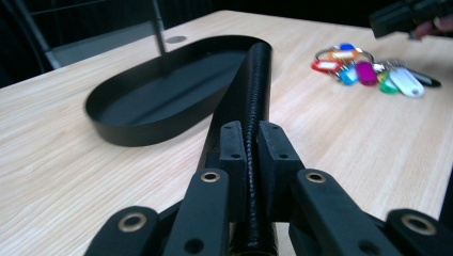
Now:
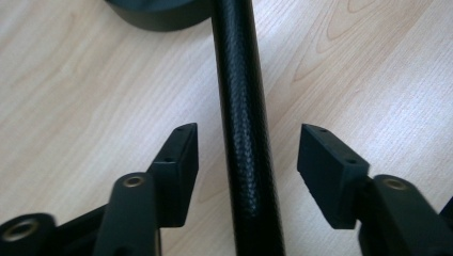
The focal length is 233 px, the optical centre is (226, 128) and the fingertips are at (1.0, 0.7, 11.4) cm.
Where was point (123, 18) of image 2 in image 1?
[100, 134]
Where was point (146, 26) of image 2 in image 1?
[118, 140]
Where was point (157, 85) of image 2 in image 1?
[104, 184]
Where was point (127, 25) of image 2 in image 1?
[101, 140]
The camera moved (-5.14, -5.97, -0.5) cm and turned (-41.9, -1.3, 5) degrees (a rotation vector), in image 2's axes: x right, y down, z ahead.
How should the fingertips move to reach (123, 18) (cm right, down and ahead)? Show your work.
Same point in image 1: (100, 134)
Lens distortion: small
With the camera's turn undone = (100, 134) rotated by (41.9, 1.3, -5) degrees = (65, -52)
Disparity in y = -52 − 18 = -70 px
Pixels from centre = -52 − 128 = -180 px
Depth = (focal length × move down − pixels from centre × move ahead) ÷ disparity = (233 × (-5.97) − (-180) × (-0.5)) ÷ (-70) = (-1391.01 − 90) ÷ (-70) = -1481.01 ÷ (-70) = 21.2 cm
Right of the camera ≈ -9.5 cm
Down from the camera ≈ -10.1 cm
From the fingertips = (right, down, depth) − fingertips = (-9.5, -10.1, 21.2) − (1.0, 0.7, 11.4) = (-10.5, -10.8, 9.8) cm
Between the fingers? no
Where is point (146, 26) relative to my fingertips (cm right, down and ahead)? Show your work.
Same point in image 1: (118, 140)
Lens distortion: small
With the camera's turn undone = (118, 140) rotated by (41.9, 1.3, -5) degrees = (90, -45)
Disparity in y = -45 − 26 = -71 px
Pixels from centre = -45 − 128 = -173 px
Depth = (focal length × move down − pixels from centre × move ahead) ÷ disparity = (233 × (-5.97) − (-173) × (-0.5)) ÷ (-71) = (-1391.01 − 86.5) ÷ (-71) = -1477.51 ÷ (-71) = 20.8 cm
Right of the camera = (x − centre x) × depth ÷ focal length = (146 − 226) × 20.8 ÷ 233 = -7.1 cm
Down from the camera = (y − centre y) × depth ÷ focal length = (26 − 128) × 20.8 ÷ 233 = -9.1 cm
From the fingertips = (right, down, depth) − fingertips = (-7.1, -9.1, 20.8) − (1.0, 0.7, 11.4) = (-8.1, -9.8, 9.4) cm
Between the fingers? no
